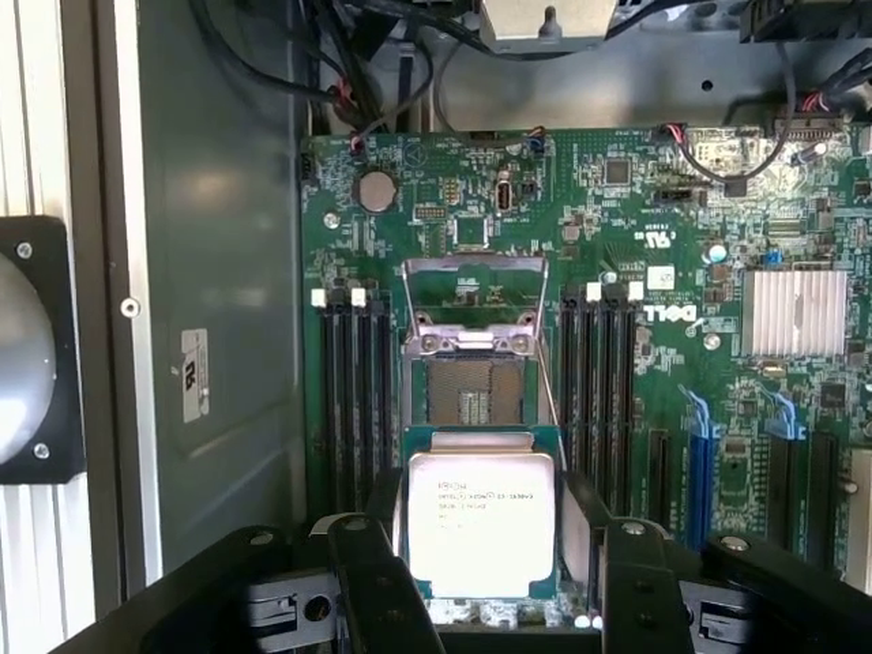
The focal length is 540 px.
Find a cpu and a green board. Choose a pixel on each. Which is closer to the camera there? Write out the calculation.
Cpu: at (480, 523), depth ≈ 13.8 cm
Green board: at (641, 410), depth ≈ 27.6 cm
Compare the depths: 13.8 < 27.6
Closer to the camera: cpu
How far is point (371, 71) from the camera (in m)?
0.29
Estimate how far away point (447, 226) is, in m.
0.28
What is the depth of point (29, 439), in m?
0.32
